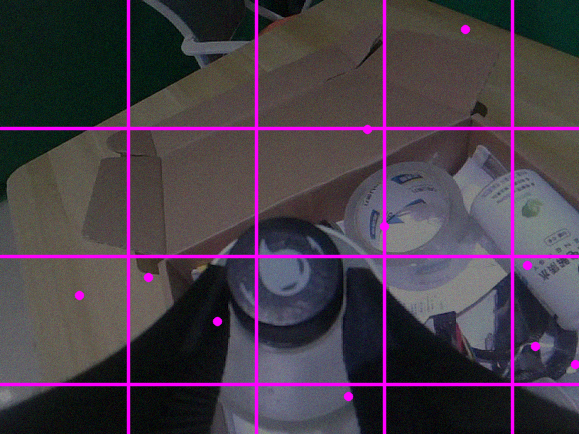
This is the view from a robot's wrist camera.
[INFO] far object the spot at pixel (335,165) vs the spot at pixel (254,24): the spot at pixel (254,24)
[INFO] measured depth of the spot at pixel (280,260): 4.3 in
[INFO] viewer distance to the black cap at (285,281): 4.2 in
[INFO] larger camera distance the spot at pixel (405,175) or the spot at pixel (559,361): the spot at pixel (405,175)
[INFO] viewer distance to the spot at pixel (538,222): 12.3 in
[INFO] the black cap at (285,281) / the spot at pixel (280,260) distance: 0.2 in
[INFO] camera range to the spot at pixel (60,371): 17.7 in
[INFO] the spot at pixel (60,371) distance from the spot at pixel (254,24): 54.9 in
